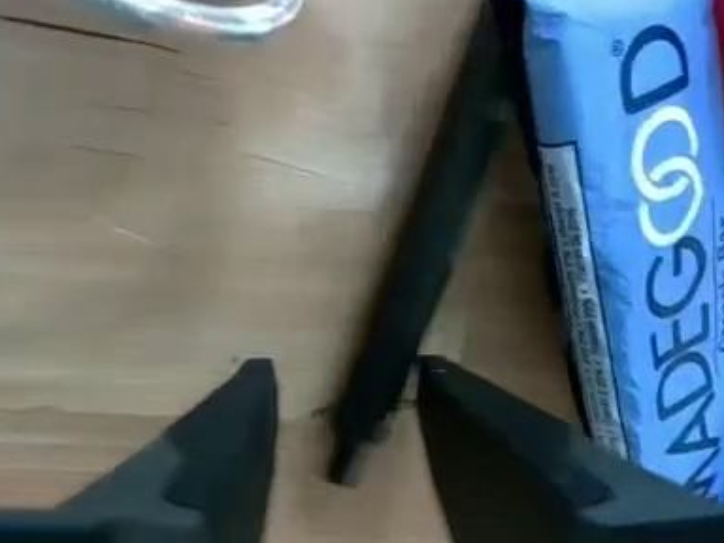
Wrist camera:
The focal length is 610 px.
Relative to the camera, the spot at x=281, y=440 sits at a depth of 10 cm.
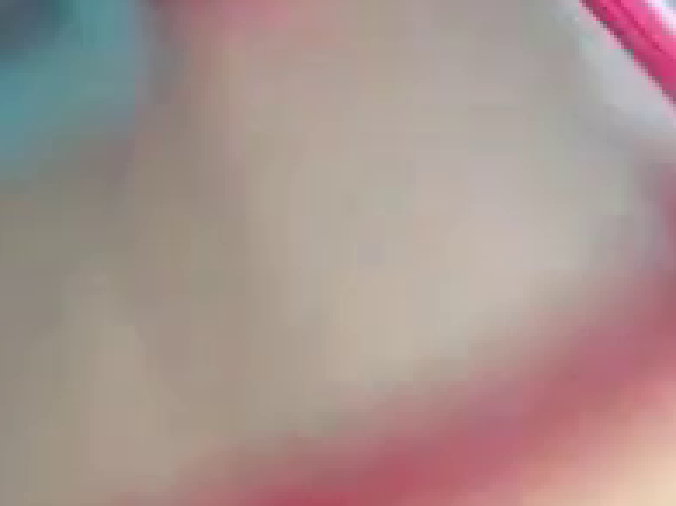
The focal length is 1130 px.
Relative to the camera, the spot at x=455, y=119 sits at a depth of 25 cm.
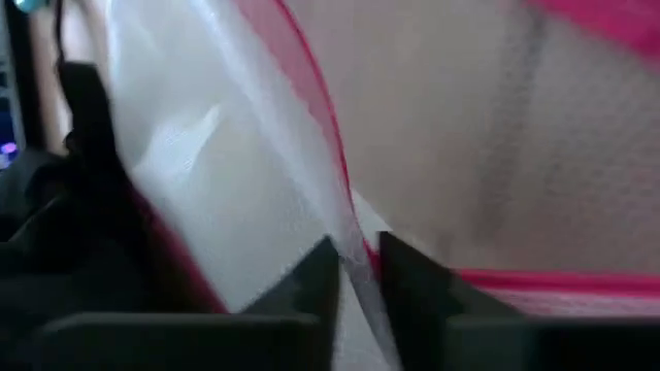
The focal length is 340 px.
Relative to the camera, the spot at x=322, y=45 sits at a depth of 14 cm.
